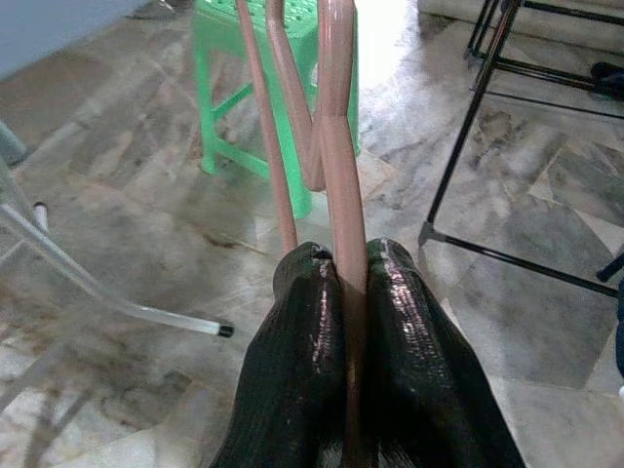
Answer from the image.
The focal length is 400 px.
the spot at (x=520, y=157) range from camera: 112 cm
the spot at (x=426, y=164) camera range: 109 cm
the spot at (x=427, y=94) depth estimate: 127 cm
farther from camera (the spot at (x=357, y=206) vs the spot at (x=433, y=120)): The spot at (x=433, y=120)
